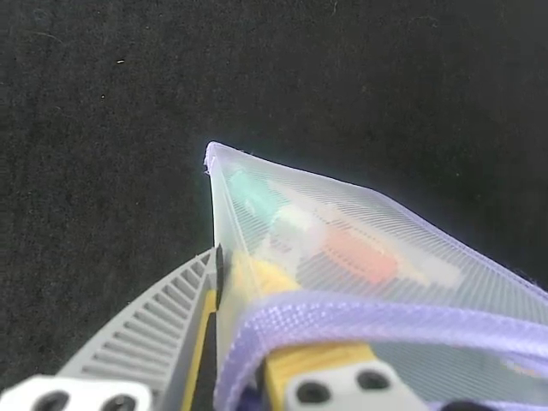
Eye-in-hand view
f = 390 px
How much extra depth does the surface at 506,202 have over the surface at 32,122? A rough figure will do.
6 centimetres.
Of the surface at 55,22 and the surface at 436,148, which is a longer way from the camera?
The surface at 436,148.
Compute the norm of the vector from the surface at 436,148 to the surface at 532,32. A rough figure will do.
13 centimetres.
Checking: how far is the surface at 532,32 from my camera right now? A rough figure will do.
31 centimetres.
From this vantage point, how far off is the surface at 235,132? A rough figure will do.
28 centimetres.
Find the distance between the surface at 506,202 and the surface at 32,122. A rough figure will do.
36 centimetres.
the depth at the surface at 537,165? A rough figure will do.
32 centimetres.
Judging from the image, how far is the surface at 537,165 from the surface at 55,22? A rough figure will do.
38 centimetres.
